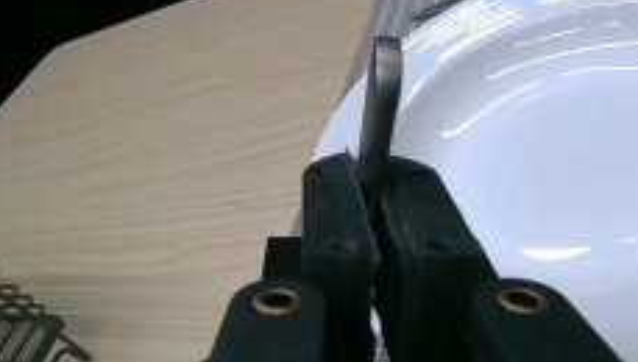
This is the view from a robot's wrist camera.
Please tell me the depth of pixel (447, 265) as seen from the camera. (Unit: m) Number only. 0.078
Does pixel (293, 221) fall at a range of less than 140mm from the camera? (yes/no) No.
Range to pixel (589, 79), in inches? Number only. 10.7
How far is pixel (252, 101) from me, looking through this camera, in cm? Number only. 42.3
